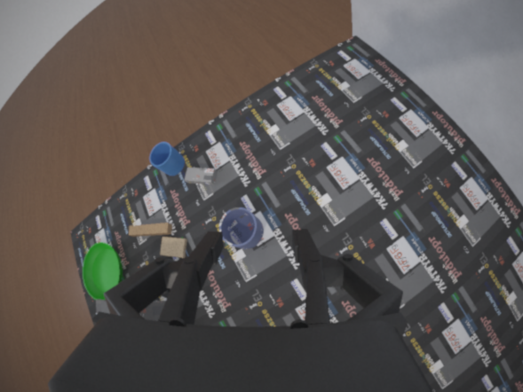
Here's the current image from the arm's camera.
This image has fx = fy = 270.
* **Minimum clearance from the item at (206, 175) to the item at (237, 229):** 82mm
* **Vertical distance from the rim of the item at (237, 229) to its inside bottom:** 37mm
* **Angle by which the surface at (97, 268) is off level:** 1°
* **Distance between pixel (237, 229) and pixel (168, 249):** 144mm
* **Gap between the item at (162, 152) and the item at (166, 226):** 102mm
